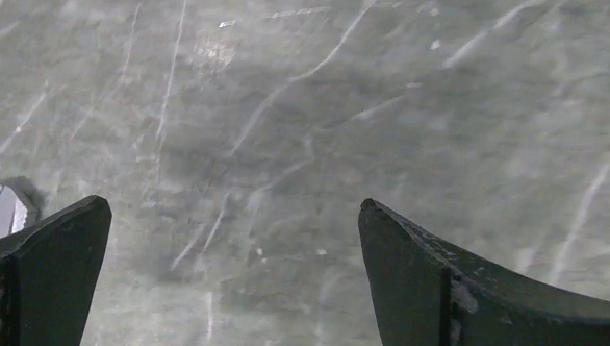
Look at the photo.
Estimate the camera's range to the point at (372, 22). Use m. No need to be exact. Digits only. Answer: 0.21
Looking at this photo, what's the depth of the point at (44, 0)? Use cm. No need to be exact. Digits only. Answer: 20
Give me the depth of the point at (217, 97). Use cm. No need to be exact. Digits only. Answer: 20
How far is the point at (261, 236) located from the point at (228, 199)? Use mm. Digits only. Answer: 22
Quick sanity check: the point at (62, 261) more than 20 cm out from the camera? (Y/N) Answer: N
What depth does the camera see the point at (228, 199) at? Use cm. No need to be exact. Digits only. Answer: 20
